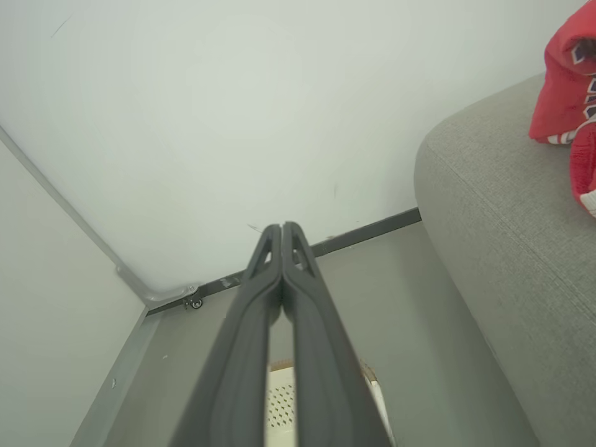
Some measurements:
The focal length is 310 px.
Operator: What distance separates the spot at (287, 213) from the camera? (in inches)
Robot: Approx. 36.7 inches
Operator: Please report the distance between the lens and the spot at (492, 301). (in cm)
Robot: Approx. 36.8 centimetres
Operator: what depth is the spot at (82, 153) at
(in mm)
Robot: Approx. 856 millimetres
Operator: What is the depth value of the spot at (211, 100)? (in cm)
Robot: Approx. 77.7 centimetres
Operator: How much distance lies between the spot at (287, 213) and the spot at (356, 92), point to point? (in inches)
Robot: Approx. 14.4 inches
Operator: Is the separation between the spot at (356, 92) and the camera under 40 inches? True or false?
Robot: True
